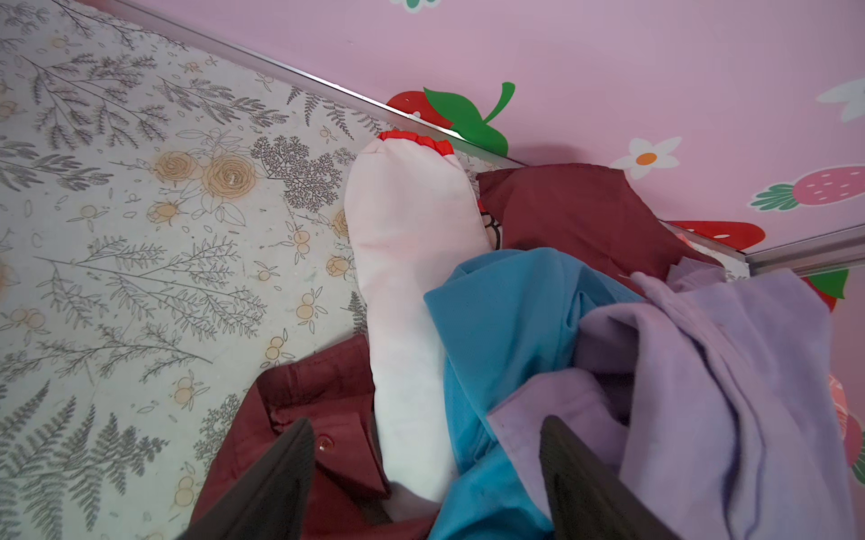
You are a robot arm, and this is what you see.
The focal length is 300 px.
offset fingertips→the maroon shirt at <585, 210>, gripper frame, all three axes
Give it in centimeters.
Right by 13 cm; up by 1 cm; forward by 17 cm
How far left or right should I steer the arm to line up with the teal-blue shirt at <506, 317>? Give it in centimeters.
Right by 5 cm
How much more forward travel do the fingers need to be level with the teal-blue shirt at <506, 317>? Give it in centimeters.
About 8 cm
